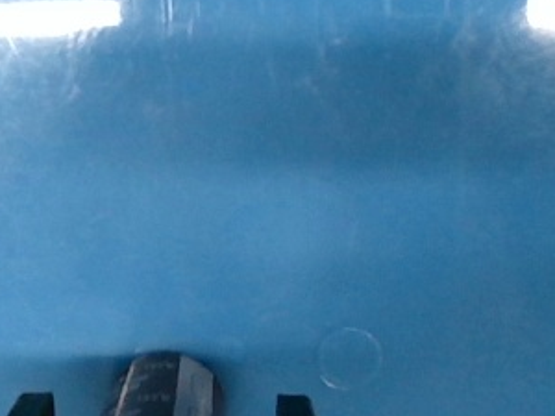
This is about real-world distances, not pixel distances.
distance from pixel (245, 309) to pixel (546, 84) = 9cm
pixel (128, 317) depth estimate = 17cm
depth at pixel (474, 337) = 18cm
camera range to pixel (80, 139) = 16cm
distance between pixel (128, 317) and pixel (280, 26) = 8cm
